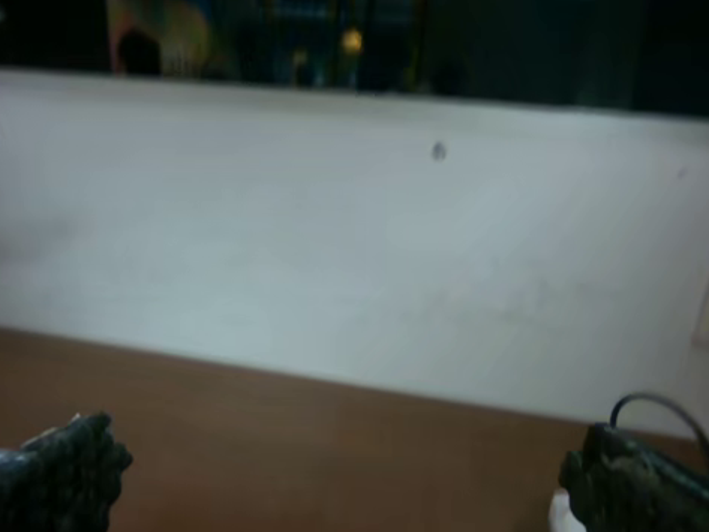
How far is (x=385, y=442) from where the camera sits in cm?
57.7

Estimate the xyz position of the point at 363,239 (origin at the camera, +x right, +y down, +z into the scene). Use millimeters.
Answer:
(12, -35, 643)

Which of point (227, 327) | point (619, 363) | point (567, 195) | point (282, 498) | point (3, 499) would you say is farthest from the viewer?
point (227, 327)

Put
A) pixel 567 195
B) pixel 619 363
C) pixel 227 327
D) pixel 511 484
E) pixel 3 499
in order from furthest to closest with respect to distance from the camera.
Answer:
pixel 227 327 → pixel 619 363 → pixel 567 195 → pixel 511 484 → pixel 3 499

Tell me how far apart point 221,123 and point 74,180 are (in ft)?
0.80

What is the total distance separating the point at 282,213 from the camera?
2.139 feet

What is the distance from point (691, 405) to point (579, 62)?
45.9cm

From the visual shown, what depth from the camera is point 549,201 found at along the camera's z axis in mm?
591

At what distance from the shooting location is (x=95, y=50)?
24.89 inches

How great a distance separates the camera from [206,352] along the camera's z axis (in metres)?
0.73

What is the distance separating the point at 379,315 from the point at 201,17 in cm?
44.5

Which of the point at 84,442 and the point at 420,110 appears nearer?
the point at 84,442

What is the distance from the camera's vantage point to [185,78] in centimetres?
62.4

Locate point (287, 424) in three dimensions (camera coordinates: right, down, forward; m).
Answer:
(-0.083, 0.195, 0.596)

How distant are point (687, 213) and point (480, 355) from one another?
301mm

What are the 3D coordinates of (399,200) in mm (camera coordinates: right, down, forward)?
(57, -84, 620)

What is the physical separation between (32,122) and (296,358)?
504 millimetres

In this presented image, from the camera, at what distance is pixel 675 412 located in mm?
636

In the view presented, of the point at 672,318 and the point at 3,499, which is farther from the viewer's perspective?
the point at 672,318

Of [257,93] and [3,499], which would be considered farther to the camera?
[257,93]

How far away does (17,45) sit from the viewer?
2.125 ft

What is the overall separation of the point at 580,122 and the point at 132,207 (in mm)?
597

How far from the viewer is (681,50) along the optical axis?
526 millimetres
